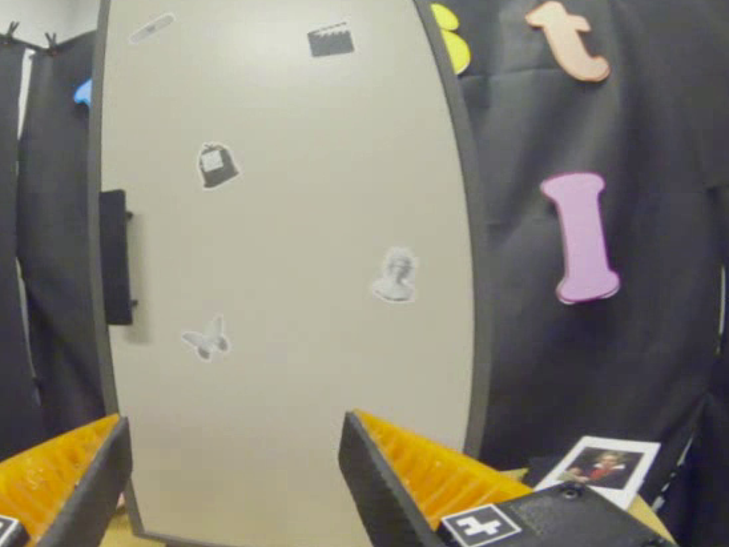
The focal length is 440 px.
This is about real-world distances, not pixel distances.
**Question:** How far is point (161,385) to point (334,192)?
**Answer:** 252 mm

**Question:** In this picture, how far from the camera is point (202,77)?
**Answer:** 339 mm

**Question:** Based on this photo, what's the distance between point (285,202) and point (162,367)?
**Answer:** 203 mm

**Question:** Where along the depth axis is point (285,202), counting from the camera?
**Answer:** 348 mm

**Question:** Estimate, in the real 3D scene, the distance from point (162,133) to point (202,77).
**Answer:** 72 mm

